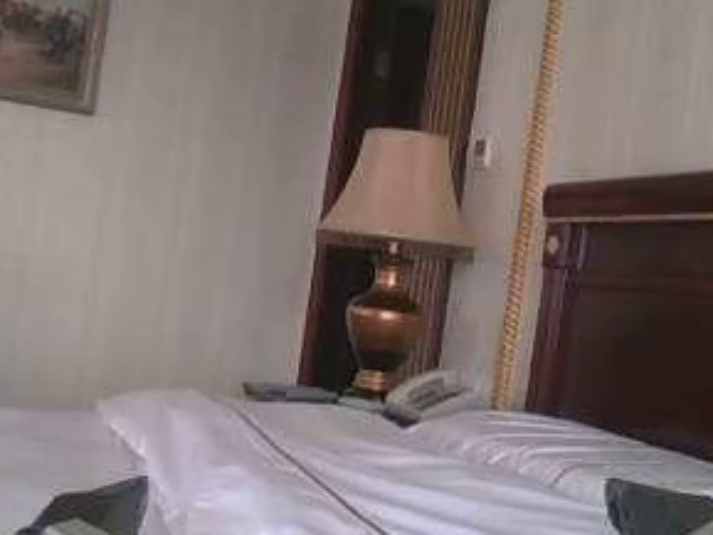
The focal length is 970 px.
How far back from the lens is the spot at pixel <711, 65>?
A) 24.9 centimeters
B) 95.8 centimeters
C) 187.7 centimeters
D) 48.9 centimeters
C
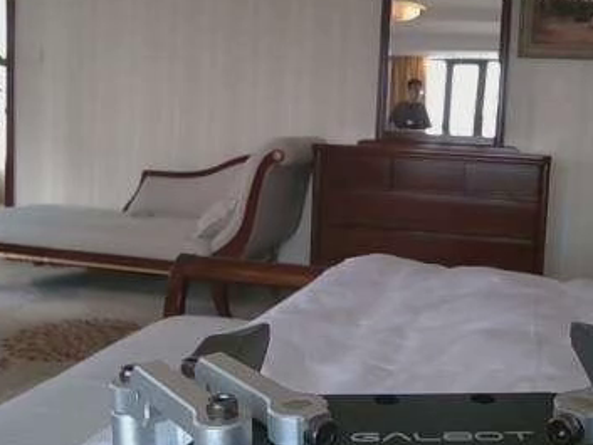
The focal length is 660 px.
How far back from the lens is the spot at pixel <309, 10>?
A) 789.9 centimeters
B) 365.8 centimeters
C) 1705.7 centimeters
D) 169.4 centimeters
B
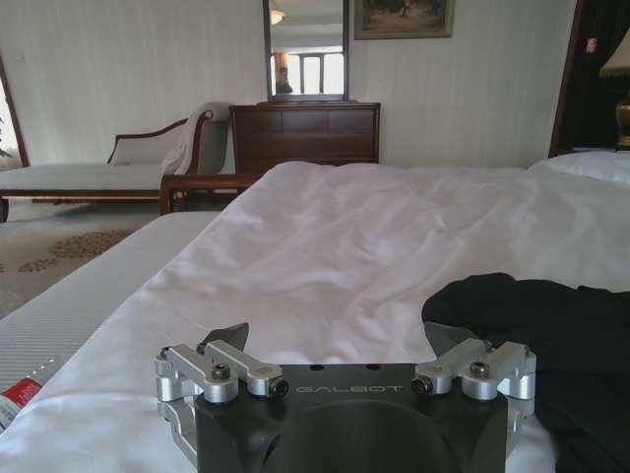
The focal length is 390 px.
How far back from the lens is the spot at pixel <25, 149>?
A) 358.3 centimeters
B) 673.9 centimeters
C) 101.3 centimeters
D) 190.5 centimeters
A
